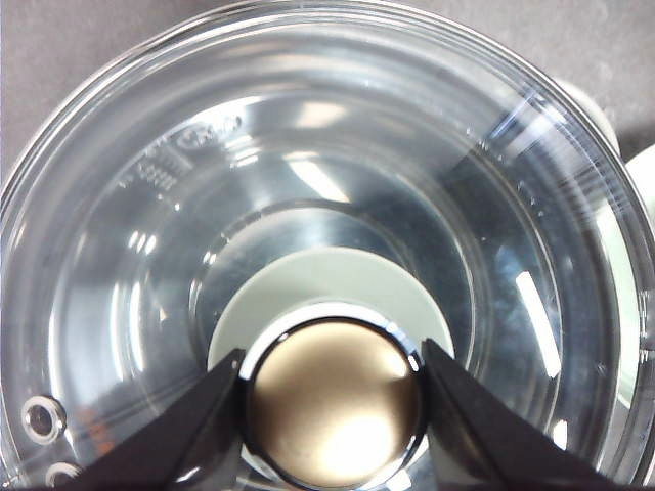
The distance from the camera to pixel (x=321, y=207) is 27cm.
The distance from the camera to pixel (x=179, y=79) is 17cm.
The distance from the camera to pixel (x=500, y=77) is 17cm.
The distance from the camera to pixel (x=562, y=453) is 7cm.
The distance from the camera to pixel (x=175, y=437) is 8cm.
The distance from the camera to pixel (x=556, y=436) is 19cm.
